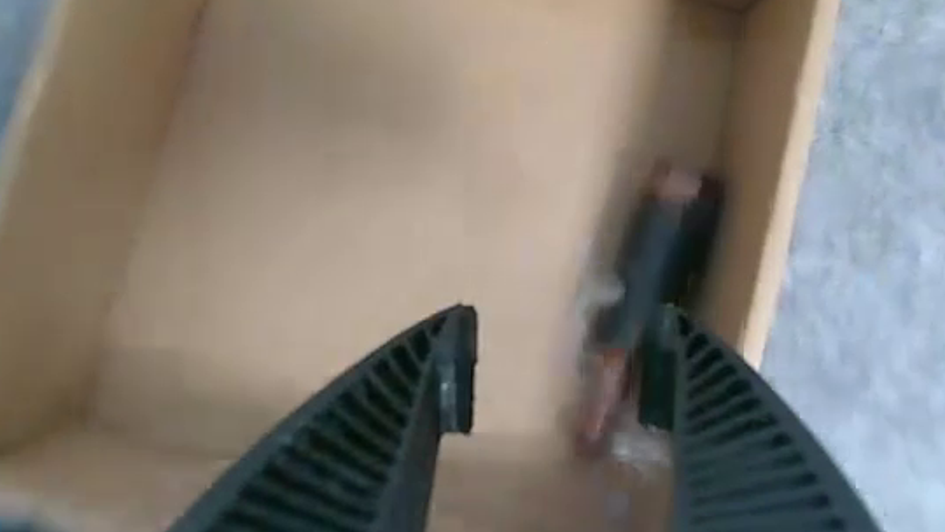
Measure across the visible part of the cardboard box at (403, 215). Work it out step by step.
Actual span ≈ 15.4 cm
Endpoints: (13, 122), (772, 304)
Span in pixels = sqrt((772 - 13)^2 + (304 - 122)^2) = 781 px
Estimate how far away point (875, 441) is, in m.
0.208
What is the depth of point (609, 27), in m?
0.217
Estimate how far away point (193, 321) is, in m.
0.203
